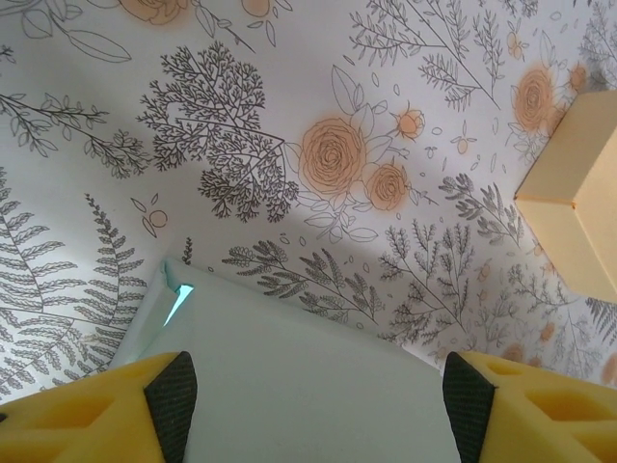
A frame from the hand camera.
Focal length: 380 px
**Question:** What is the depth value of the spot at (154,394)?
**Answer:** 7.4 centimeters

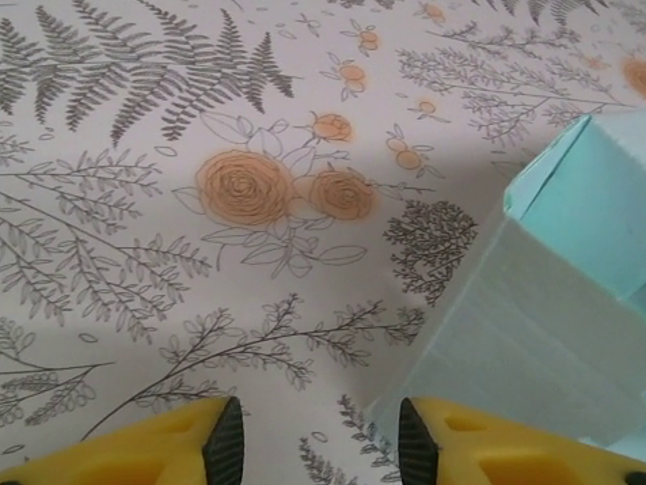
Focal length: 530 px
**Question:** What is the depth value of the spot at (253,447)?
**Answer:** 16.2 centimeters

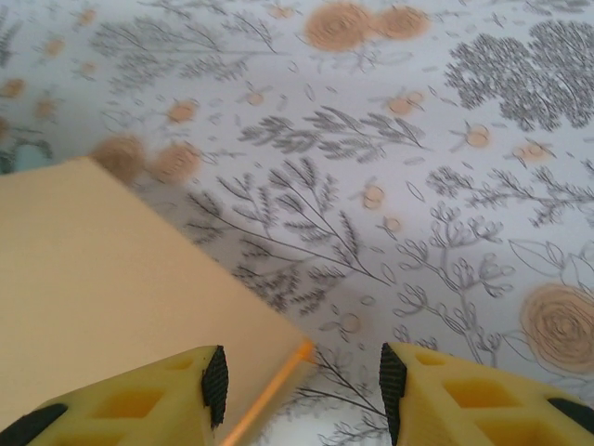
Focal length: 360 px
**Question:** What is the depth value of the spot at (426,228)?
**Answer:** 18.6 centimeters

